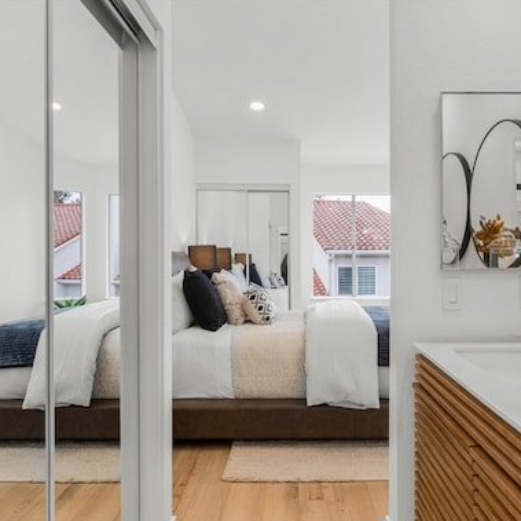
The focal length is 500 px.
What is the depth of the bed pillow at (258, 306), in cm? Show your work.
Opposite edges: (250, 285), (272, 322)
Real size ≈ 30.5 cm
Size in the image = √((272 − 250)² + (322 − 285)²) = 43 px
Depth = focal length × real size ÷ size in the image = 500 × 30.5 ÷ 43 = 354.7 cm
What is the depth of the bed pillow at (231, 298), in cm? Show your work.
Opposite edges: (221, 272), (241, 324)
Real size ≈ 41.2 cm
Size in the image = √((241 − 221)² + (324 − 272)²) = 56 px
Depth = focal length × real size ÷ size in the image = 500 × 41.2 ÷ 56 = 367.9 cm
